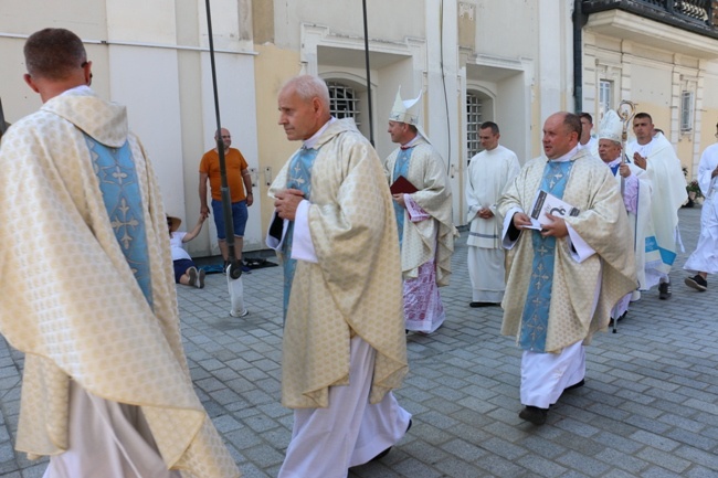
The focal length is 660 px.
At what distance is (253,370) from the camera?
4797mm

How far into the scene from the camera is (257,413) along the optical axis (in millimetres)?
3979

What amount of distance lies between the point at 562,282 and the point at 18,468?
309 centimetres

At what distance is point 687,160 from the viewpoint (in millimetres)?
19766

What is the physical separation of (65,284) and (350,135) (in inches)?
60.3

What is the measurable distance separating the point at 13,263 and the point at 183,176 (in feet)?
23.7

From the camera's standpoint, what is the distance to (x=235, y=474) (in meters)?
2.05

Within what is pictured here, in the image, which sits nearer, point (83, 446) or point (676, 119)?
point (83, 446)

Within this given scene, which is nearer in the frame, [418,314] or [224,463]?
[224,463]

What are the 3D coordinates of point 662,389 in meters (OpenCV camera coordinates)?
(2.00, 0.99, 4.33)

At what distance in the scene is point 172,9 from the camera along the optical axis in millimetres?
8594

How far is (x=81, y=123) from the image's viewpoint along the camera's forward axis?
6.70 feet

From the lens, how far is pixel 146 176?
7.48ft

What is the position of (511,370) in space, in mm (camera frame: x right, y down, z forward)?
(1111, 955, 4766)

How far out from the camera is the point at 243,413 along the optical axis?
3979 mm

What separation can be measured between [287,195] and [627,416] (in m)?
2.46

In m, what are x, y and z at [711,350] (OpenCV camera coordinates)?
(2.80, 0.89, 5.21)

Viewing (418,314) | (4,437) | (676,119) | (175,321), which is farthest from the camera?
(676,119)

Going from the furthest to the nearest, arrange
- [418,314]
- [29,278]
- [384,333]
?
1. [418,314]
2. [384,333]
3. [29,278]

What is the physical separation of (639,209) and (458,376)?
116 inches

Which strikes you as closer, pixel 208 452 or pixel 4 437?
pixel 208 452

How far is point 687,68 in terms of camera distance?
19156 millimetres

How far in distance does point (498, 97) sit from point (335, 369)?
12.4 m
